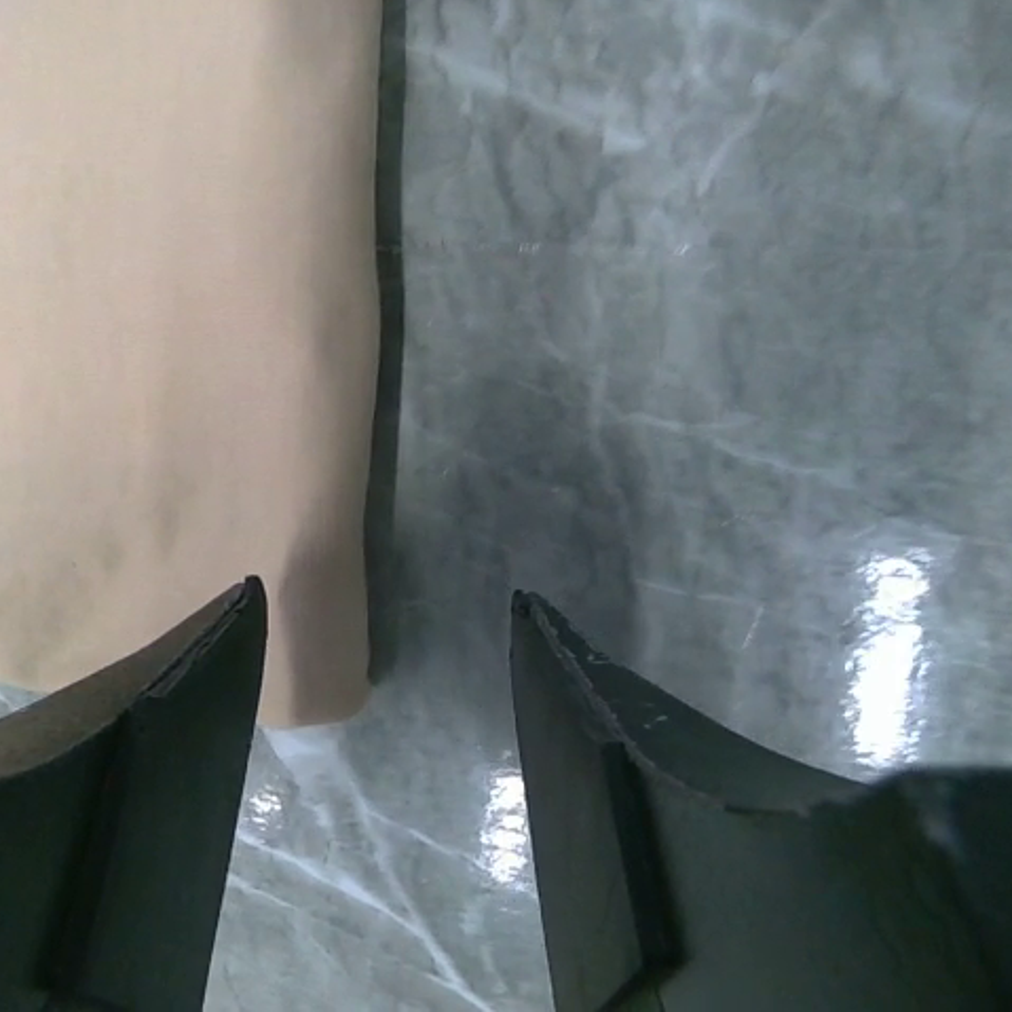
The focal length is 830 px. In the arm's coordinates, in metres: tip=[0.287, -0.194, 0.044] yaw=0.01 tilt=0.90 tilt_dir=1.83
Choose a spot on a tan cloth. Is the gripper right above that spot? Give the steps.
Tan cloth: at (64, 263)
Spot straight below the gripper: (439, 589)
Offset right in the image: about -0.087 m
Offset up in the image: about 0.074 m
Image right, in the arm's axes = (cos(yaw), sin(yaw)) = (cos(0.01), sin(0.01)) = (1.000, 0.010)
Image up, in the arm's axes = (-sin(yaw), cos(yaw)) = (-0.010, 1.000)
Move = offset right * image right + offset up * image up = -0.087 * (1.000, 0.010) + 0.074 * (-0.010, 1.000) = (-0.088, 0.073) m
Target = tip + move = (0.287, -0.194) + (-0.088, 0.073) = (0.199, -0.121) m
Distance to move = sqrt((-0.088)^2 + 0.073^2) = 0.114 m
Lined up (within 0.02 m)? 0.114 >= 0.02, so no
